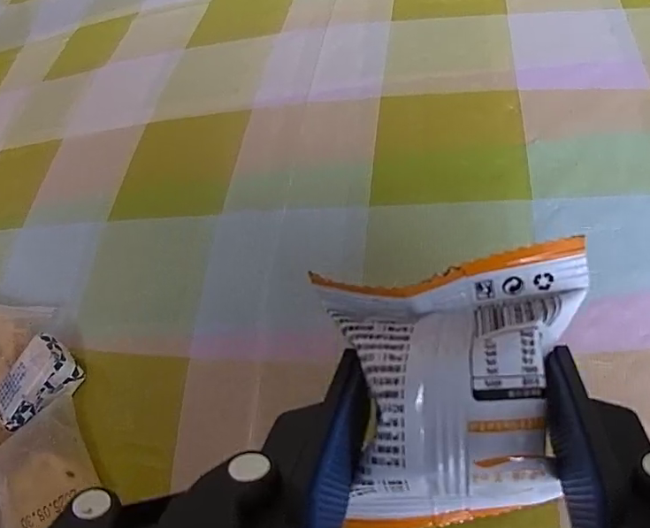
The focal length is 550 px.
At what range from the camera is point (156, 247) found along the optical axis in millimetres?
205

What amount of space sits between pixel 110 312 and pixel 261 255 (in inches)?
2.50

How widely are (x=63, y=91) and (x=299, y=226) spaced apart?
0.201 meters

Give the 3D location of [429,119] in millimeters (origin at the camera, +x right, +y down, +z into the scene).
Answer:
(39, -56, 203)

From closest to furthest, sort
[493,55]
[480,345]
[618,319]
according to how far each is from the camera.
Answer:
[480,345] < [618,319] < [493,55]

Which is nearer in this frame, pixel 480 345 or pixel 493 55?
pixel 480 345

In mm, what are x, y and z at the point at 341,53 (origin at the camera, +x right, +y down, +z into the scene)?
(5, -96, 237)

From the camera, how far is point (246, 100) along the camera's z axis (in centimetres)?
23.6

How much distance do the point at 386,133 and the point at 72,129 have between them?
0.571ft

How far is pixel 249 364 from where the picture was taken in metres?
0.169

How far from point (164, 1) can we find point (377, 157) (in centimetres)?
21.4

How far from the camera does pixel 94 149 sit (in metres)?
0.250

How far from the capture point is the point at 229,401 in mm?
165

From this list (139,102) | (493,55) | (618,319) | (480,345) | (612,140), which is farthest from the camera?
(139,102)

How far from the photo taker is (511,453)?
9.8cm

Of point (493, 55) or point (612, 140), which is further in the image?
point (493, 55)

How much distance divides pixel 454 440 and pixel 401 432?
0.010 metres

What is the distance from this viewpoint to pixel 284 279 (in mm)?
182

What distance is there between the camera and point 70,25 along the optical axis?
33.6 cm

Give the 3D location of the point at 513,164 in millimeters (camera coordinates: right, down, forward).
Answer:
(66, -35, 182)

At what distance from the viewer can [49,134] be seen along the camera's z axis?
0.884 ft

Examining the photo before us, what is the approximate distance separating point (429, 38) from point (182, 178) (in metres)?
0.125
